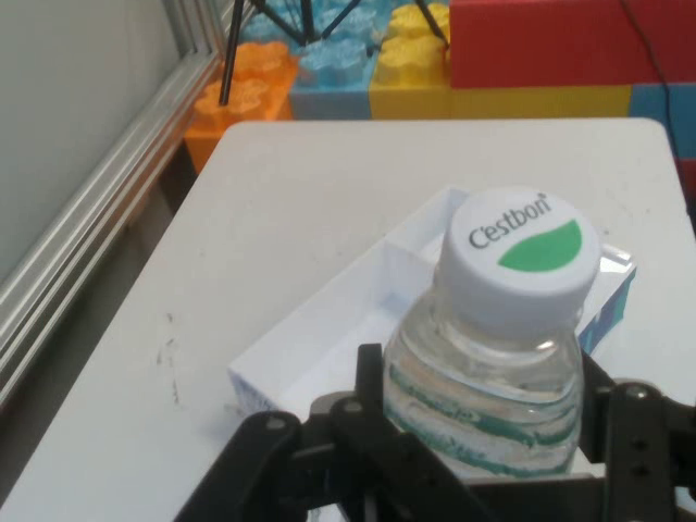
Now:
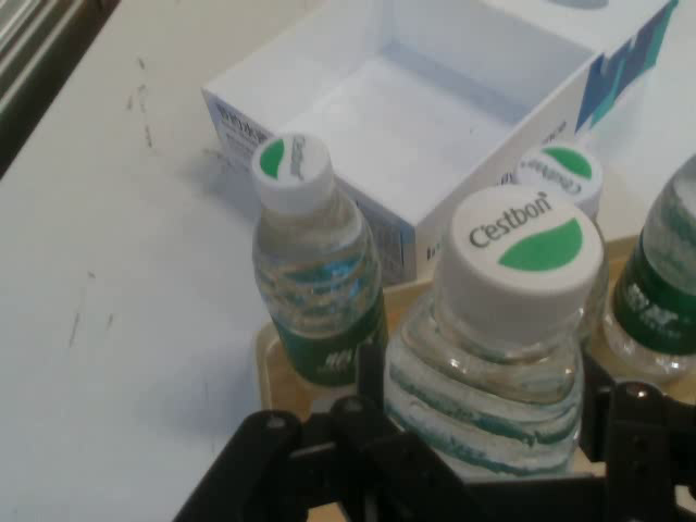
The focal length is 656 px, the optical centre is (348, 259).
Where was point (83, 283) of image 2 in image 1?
out of view
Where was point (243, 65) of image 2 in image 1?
[261, 342]
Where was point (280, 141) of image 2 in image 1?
hidden
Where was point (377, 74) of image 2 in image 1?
[378, 327]
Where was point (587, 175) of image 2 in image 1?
out of view
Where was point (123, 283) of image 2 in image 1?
out of view
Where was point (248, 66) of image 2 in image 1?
[266, 342]
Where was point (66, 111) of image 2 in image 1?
[102, 366]
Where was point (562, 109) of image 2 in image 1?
hidden
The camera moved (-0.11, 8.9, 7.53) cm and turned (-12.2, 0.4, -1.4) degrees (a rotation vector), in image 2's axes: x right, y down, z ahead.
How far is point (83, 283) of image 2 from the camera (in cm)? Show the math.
In image 1: out of view, so can't triangulate
Depth ~ 46.6 cm
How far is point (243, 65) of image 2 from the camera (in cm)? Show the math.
In image 1: (261, 342)
Lens distortion: small
With the camera's turn undone = (261, 342) rotated by (12.2, -0.4, 1.4) degrees = (256, 200)
Parallax in y = 200 - 65 = 135 px
Pixels from centre = 200 - 259 = -59 px
Depth = (focal length * move down - pixels from centre * move ahead) / parallax = (656 * 8.9 - (-59) * 7.53) / 135 = (5838.4 - (-444.27)) / 135 = 6282.67 / 135 = 46.5 cm
